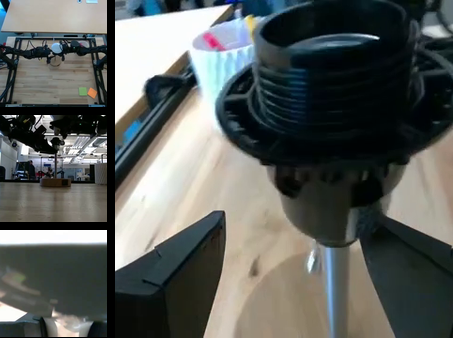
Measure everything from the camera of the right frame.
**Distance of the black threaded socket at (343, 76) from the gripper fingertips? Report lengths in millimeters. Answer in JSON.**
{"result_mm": 59}

